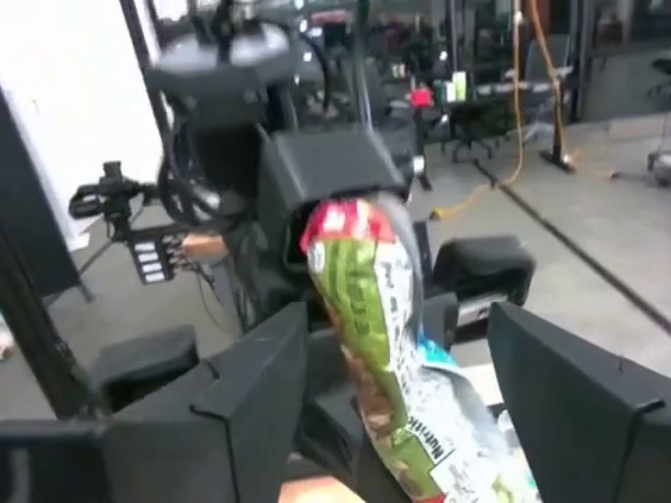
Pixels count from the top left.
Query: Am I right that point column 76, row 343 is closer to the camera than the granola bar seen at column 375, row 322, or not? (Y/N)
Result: N
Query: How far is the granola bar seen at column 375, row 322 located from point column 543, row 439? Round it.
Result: approximately 5 centimeters
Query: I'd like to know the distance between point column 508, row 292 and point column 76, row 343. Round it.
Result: approximately 306 centimeters
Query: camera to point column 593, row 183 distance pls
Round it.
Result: approximately 391 centimeters
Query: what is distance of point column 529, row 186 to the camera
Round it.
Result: approximately 407 centimeters
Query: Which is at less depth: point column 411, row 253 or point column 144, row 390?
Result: point column 411, row 253
